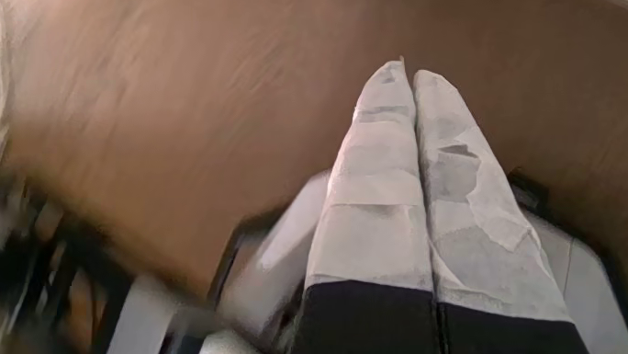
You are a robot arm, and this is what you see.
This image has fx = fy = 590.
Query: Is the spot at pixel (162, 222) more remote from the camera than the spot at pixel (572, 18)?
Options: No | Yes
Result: Yes
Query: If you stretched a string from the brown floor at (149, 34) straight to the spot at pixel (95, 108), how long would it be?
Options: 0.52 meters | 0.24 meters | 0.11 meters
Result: 0.24 meters
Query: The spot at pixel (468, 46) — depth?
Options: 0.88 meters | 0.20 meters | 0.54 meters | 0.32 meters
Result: 0.88 meters
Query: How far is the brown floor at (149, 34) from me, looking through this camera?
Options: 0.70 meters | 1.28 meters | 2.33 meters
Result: 1.28 meters
